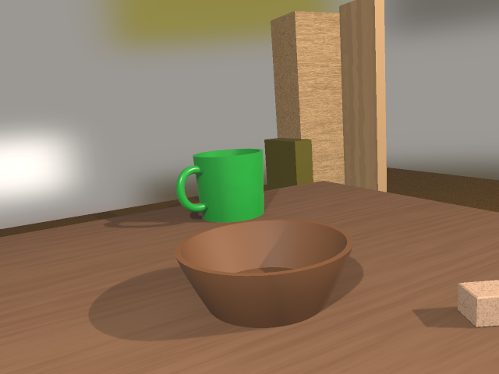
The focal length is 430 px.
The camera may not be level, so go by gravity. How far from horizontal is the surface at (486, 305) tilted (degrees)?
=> 90 deg.
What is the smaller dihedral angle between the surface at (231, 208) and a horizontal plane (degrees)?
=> 87 deg.
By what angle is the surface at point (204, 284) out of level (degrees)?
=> 68 deg.
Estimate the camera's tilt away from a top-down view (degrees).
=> 80 deg.
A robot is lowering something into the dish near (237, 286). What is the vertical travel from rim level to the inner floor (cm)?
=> 3.5 centimeters.
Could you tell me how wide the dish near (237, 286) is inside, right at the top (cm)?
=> 11.6 centimeters.
